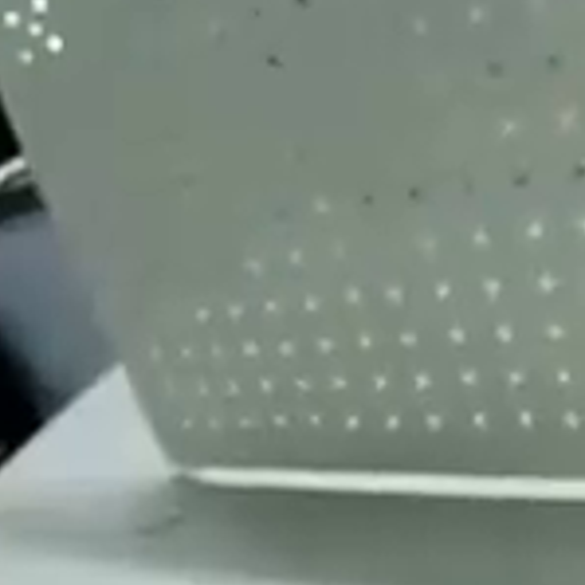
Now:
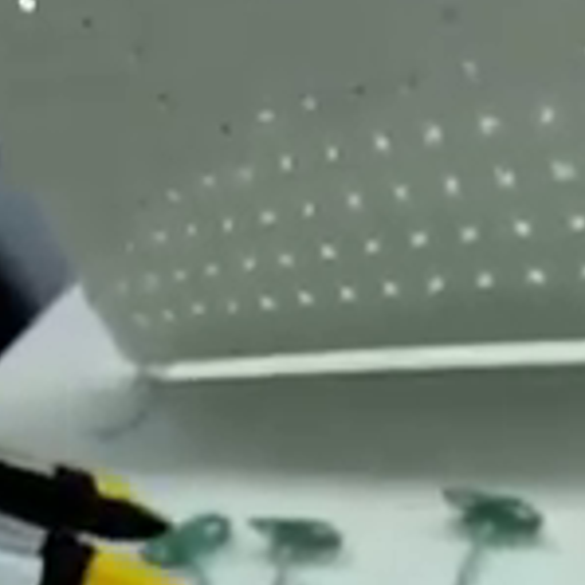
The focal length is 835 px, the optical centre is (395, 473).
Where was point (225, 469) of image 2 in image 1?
[271, 577]
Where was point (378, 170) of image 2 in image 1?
[438, 313]
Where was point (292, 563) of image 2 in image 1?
out of view
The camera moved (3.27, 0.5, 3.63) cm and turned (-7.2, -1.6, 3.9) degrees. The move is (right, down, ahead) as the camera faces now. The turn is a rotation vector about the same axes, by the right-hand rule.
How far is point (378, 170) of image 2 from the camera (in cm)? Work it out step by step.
Match in image 1: (438, 313)
Lens distortion: too large to triangulate
Depth ≈ 36.0 cm
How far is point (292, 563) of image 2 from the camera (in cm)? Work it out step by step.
Match in image 1: out of view, so can't triangulate
Depth ≈ 36.8 cm
